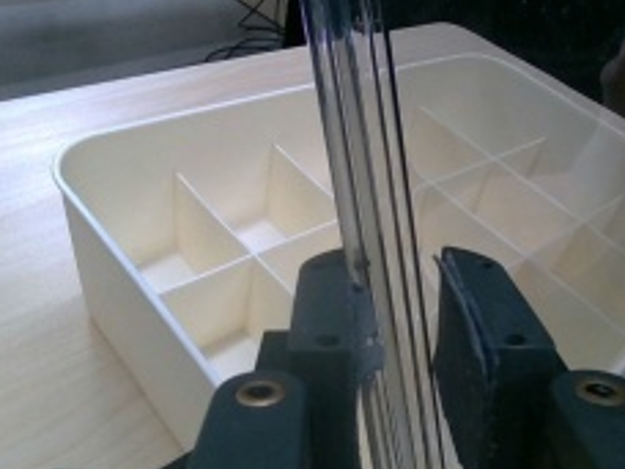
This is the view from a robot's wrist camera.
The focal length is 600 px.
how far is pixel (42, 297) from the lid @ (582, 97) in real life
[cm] ~23.7 cm
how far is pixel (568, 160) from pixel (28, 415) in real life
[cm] ~21.8 cm
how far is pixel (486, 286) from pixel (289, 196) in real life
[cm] ~22.6 cm
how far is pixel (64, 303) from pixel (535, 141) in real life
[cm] ~21.2 cm
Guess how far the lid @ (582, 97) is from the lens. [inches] ~7.5 in
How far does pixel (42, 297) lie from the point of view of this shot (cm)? ~27.4 cm
